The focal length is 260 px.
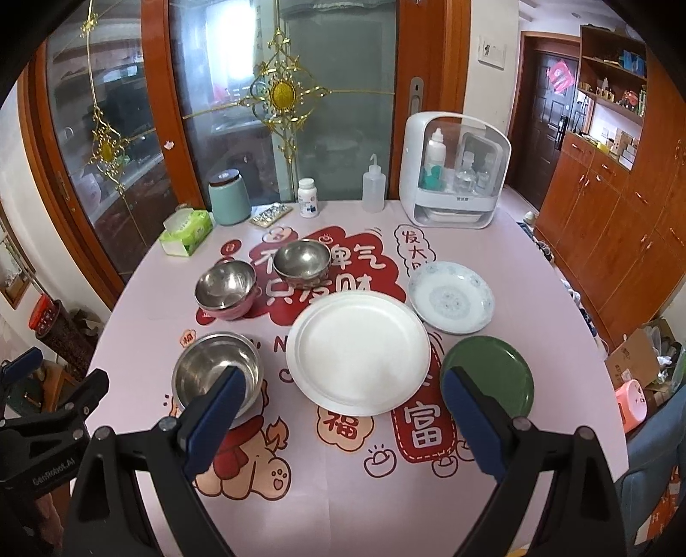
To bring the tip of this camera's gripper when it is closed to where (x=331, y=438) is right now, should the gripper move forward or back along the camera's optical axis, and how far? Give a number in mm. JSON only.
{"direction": "forward", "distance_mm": 196}

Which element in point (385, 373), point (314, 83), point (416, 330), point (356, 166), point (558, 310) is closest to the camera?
point (385, 373)

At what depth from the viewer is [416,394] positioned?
36.7 centimetres

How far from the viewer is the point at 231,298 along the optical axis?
46.0cm

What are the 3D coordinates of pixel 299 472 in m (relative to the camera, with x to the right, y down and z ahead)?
(-0.059, 0.239, 0.291)

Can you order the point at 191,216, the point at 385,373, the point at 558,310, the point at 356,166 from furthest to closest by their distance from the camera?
the point at 356,166 → the point at 191,216 → the point at 558,310 → the point at 385,373

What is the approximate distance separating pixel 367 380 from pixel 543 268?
56.5 centimetres

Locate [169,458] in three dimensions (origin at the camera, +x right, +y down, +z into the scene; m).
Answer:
(-0.051, 0.048, 0.053)

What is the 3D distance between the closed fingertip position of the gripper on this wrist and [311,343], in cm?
30.8

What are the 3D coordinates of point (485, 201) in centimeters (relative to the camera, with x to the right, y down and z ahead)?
(36.0, -24.0, 56.8)

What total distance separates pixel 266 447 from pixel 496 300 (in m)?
0.507

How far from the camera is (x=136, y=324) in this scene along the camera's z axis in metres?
0.447

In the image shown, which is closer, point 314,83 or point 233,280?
point 233,280

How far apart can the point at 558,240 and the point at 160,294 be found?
250.8cm

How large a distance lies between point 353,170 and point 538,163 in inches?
108.23

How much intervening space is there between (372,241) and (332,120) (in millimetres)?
363

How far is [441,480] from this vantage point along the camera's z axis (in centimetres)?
27.6

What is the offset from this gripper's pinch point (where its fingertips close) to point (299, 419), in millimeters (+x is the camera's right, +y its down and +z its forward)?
(-65, 143, 215)

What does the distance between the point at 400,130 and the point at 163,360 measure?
78.7 centimetres

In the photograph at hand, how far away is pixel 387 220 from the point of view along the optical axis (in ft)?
2.211

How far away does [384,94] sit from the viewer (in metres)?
0.546

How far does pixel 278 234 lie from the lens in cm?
63.7

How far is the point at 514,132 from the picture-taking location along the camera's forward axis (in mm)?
2148

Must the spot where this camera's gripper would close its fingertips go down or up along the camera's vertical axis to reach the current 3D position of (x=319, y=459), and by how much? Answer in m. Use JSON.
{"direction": "down", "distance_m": 0.187}

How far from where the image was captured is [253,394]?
0.316 metres

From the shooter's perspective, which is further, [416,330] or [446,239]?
[446,239]

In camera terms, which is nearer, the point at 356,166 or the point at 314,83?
the point at 314,83
